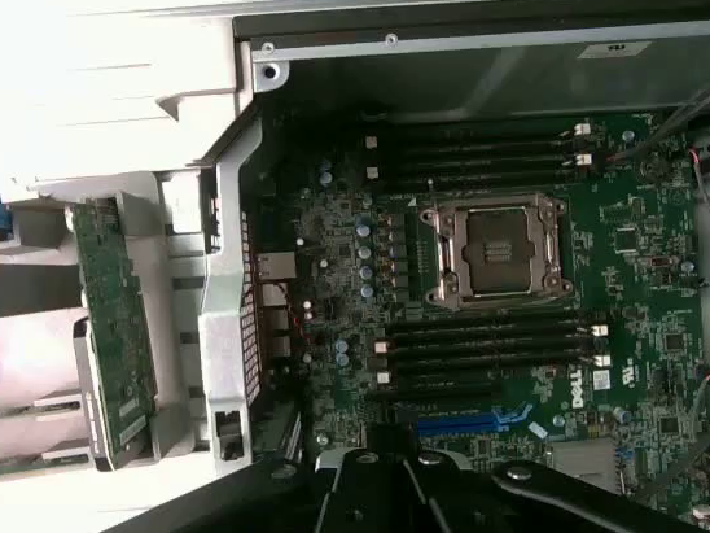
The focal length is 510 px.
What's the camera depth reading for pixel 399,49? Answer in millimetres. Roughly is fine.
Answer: ~205 mm
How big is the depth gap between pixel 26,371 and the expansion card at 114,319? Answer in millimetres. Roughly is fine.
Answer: ~50 mm
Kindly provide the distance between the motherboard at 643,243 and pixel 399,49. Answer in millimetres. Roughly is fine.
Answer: ~249 mm
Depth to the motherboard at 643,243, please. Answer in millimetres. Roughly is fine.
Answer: ~356 mm
